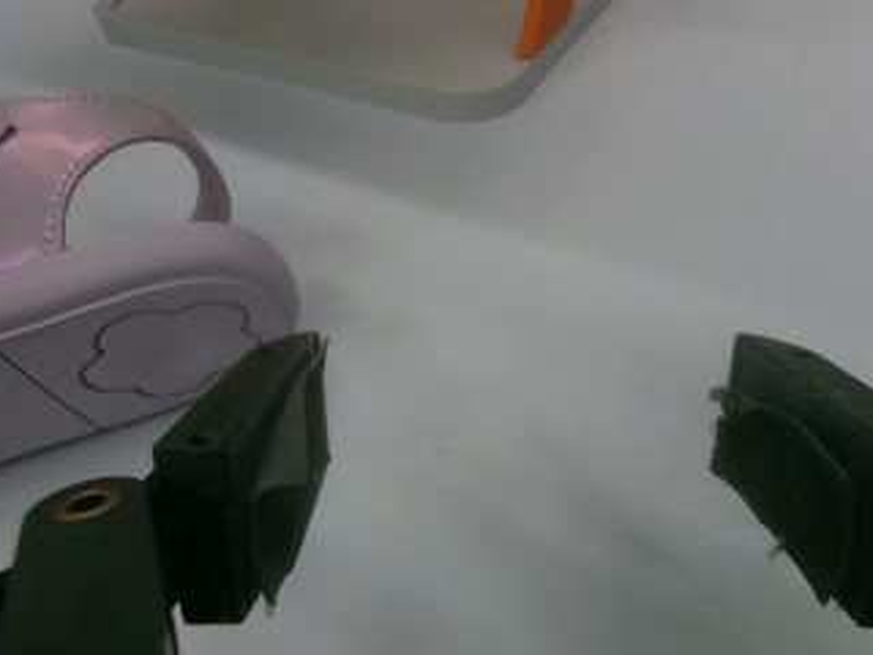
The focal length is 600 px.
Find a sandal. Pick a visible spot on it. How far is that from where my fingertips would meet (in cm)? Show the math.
Where the fingertips would meet: at (515, 362), depth ≈ 11.2 cm
Sandal: at (66, 339), depth ≈ 11.5 cm
Forward = object depth - fingertip depth = 11.5 - 11.2 = 0.3 cm
Right of the fingertips ≈ -8.7 cm
Down from the fingertips ≈ -0.4 cm
Distance = sqrt(forward^2 + right^2 + down^2) = sqrt(0.3^2 + (-8.7)^2 + (-0.4)^2) = 8.7 cm
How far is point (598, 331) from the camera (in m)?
0.16
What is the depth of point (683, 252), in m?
0.18
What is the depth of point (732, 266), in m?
0.17
